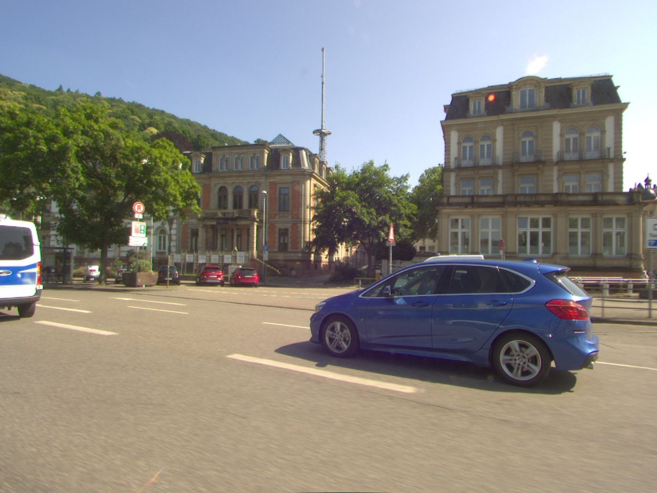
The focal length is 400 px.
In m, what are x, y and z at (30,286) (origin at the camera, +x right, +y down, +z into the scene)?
(-6.99, 0.91, 9.65)

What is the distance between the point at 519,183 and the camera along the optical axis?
122 feet

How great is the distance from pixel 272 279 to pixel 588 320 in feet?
110

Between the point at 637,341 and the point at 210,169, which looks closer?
the point at 637,341

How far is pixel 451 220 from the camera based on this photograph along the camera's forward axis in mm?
38155

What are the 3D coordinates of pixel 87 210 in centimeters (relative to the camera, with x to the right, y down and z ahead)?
(-1404, -202, 2395)

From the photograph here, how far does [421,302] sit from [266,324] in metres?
5.29

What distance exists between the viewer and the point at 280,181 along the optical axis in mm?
42476

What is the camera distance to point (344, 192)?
33.3 m

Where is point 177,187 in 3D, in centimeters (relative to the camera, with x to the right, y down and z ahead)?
(-868, -326, 2355)

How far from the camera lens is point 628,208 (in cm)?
2927

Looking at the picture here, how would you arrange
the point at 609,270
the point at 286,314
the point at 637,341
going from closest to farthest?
the point at 637,341 < the point at 286,314 < the point at 609,270

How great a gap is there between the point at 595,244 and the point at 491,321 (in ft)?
101

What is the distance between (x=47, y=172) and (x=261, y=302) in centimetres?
1790

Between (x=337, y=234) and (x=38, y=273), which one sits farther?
(x=337, y=234)

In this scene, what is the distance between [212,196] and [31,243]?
115ft

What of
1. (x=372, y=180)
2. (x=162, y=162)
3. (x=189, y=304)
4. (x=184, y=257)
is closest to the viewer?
(x=189, y=304)

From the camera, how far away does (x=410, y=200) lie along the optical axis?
3630 centimetres

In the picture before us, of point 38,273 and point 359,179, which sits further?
point 359,179

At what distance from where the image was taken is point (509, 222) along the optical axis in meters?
31.2

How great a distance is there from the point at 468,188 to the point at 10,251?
36.7 metres

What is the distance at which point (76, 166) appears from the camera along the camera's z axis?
70.7 ft

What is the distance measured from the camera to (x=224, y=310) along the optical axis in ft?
42.6
